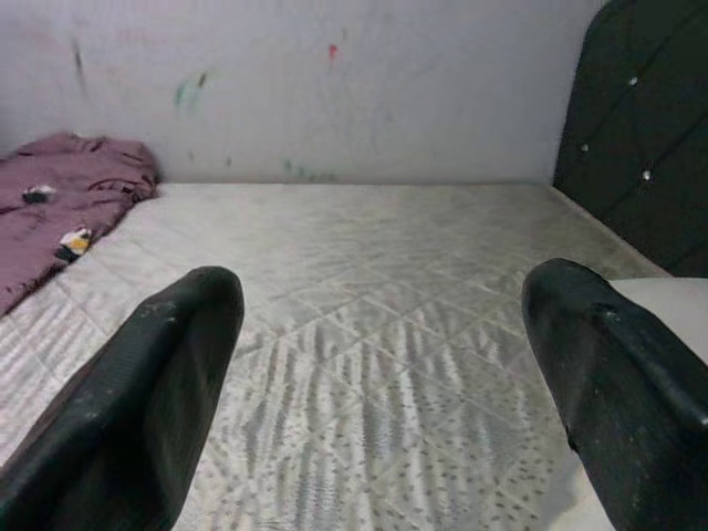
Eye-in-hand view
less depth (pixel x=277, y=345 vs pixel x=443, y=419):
pixel x=443, y=419
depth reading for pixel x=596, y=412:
2.9 inches
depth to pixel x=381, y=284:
33.9 inches
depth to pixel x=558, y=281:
3.4 inches
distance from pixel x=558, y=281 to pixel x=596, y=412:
1.0 inches
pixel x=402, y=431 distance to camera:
21.9 inches
